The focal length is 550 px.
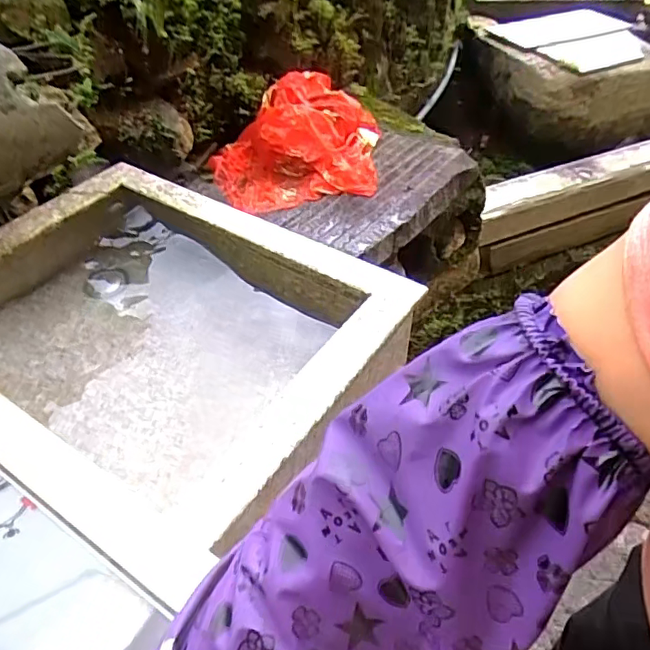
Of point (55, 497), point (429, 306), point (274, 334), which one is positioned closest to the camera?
point (55, 497)

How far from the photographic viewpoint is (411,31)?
147.4 centimetres

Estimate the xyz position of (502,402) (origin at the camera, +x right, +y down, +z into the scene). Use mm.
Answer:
(65, 28, 202)

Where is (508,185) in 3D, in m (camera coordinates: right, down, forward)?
(0.480, -0.365, 1.435)

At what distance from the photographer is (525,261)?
151.0 centimetres

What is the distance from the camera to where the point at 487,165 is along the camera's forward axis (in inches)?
69.61

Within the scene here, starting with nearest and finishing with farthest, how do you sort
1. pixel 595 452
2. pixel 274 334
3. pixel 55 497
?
pixel 595 452
pixel 55 497
pixel 274 334

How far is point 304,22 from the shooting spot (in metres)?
1.171

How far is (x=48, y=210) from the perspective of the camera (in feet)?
2.656

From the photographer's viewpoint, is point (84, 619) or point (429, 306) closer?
point (84, 619)

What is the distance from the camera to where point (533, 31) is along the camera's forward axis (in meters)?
1.628

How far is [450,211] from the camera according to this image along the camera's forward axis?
3.934ft

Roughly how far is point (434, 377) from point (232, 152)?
1012 mm

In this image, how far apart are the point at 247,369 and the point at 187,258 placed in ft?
0.705

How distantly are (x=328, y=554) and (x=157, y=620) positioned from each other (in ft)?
0.848

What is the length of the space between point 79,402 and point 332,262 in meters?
0.379

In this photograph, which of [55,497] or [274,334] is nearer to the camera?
[55,497]

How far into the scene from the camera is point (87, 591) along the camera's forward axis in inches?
17.24

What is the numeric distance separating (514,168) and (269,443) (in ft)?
5.115

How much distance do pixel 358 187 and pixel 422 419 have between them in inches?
36.39

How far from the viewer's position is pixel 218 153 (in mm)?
1140

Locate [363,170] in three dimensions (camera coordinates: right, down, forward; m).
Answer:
(0.077, -0.310, 1.099)
